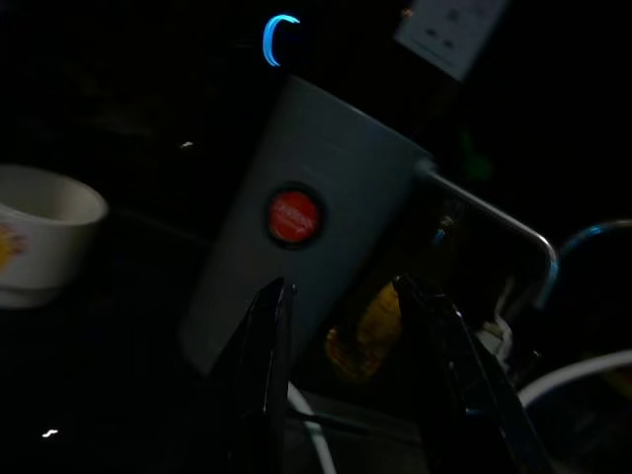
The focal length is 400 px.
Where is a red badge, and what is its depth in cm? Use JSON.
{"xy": [296, 213], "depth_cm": 25.7}
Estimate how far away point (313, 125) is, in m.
0.25
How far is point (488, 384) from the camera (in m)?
0.07
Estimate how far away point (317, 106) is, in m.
0.24
